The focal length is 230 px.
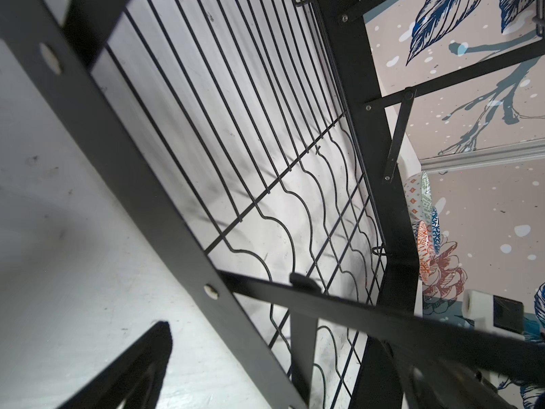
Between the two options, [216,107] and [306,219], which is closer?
[216,107]

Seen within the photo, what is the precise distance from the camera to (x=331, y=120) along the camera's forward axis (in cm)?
31.0

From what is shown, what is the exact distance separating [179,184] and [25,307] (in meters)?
0.088

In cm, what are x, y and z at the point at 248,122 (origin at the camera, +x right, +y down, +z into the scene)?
(-2.1, -6.7, 19.9)

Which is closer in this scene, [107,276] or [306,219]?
[107,276]

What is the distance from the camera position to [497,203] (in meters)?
0.661

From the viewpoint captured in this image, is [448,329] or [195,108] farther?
[195,108]

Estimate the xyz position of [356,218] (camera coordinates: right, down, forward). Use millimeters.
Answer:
(130, 20, 352)

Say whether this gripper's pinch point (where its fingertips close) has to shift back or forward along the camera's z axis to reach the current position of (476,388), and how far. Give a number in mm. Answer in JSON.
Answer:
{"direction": "back", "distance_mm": 36}

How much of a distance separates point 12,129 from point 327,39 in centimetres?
31.2

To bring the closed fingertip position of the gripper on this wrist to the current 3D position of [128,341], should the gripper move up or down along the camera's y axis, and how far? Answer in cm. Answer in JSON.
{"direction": "down", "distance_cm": 2.2}

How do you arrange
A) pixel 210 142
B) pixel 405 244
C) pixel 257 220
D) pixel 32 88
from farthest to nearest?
pixel 405 244 > pixel 257 220 > pixel 210 142 > pixel 32 88

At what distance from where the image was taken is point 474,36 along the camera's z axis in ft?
1.429

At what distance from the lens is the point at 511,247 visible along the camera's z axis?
0.614 meters

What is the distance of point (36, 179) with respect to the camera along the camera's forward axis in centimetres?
11.0

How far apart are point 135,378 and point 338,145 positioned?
0.305 meters

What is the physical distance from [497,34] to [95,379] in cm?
70.2

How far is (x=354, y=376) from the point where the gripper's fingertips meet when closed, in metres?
0.306

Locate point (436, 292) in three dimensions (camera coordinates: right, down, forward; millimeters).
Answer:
(514, 256, 704)

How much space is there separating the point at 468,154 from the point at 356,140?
657mm

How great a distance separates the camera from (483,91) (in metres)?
0.534

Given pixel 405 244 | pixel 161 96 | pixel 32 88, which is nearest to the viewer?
pixel 32 88

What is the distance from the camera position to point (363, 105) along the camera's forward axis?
0.312 meters

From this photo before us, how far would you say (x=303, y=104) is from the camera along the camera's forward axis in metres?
0.261

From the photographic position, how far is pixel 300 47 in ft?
0.863

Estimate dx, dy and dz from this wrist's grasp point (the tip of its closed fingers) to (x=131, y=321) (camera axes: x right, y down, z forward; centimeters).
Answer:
(-8.2, 1.3, 3.9)

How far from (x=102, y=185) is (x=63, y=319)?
0.205 feet
